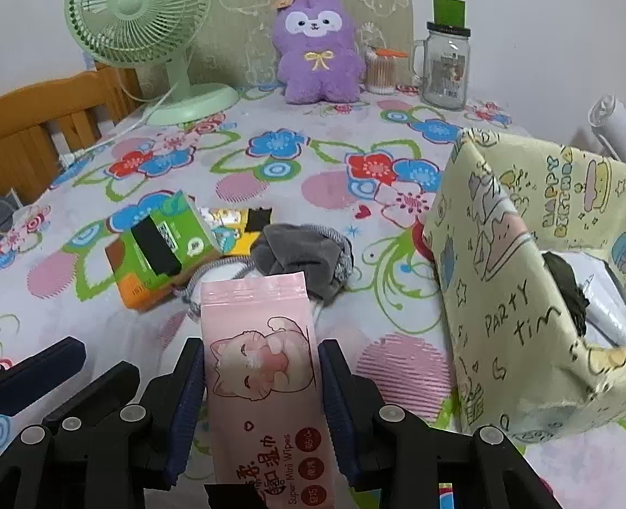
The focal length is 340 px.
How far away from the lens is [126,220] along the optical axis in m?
0.288

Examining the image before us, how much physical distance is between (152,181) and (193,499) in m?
0.322

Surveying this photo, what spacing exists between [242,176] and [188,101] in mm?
266

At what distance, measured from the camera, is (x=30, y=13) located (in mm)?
417

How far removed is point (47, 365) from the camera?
0.109 m

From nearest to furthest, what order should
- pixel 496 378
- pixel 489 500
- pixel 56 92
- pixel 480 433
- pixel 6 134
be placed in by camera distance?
pixel 489 500, pixel 480 433, pixel 496 378, pixel 56 92, pixel 6 134

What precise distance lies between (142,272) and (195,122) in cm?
35.4

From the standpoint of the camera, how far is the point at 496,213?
13.2 centimetres

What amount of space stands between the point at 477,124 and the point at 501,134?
1.083 feet

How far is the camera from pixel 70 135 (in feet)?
2.055

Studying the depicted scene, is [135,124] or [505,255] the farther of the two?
[135,124]

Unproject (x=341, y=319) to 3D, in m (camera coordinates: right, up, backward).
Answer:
(0.018, -0.040, -0.208)

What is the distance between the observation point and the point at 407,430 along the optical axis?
72 mm

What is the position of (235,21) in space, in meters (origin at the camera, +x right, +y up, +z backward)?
(-0.128, 0.441, -0.520)

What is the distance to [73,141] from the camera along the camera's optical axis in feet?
2.086

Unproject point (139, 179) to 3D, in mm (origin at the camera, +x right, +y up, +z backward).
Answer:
(-198, 89, -351)

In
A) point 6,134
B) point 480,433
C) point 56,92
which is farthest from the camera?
point 6,134

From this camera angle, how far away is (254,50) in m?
0.563

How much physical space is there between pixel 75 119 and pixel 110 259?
2.110 ft

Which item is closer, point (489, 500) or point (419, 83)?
point (489, 500)

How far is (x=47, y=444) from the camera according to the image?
2.03 inches

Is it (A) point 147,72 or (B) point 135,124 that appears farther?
(A) point 147,72

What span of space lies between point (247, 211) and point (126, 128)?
1.322ft
